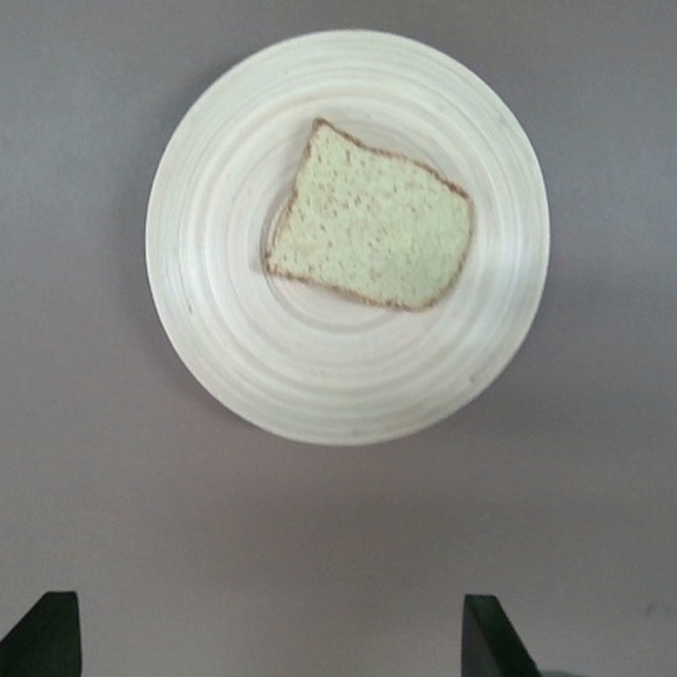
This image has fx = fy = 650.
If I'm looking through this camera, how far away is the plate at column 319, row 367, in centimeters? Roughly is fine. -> 53 cm
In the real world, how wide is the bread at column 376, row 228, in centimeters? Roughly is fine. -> 14 cm
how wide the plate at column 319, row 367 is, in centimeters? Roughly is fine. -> 30 cm
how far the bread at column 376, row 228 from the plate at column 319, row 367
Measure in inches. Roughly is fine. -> 5 in
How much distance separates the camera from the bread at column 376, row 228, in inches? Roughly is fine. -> 19 in
